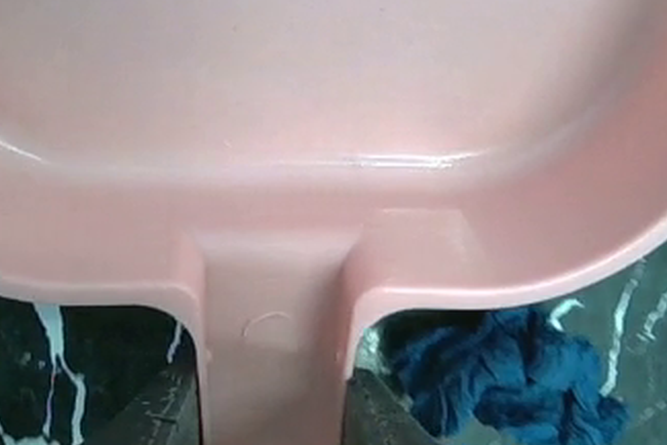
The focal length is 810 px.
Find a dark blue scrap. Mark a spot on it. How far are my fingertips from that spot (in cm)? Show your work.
Where the fingertips would meet: pixel (272, 383), depth ~ 14.9 cm
Dark blue scrap: pixel (499, 370), depth ~ 15.4 cm
Forward = object depth - fingertip depth = 15.4 - 14.9 = 0.5 cm
Right of the fingertips ~ 4.4 cm
Down from the fingertips ~ -0.2 cm
Straight-line distance = sqrt(forward**2 + right**2 + down**2) = sqrt(0.5**2 + 4.4**2 + (-0.2)**2) = 4.4 cm
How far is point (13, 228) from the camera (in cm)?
12.6
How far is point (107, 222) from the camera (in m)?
0.129
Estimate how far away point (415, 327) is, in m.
0.161
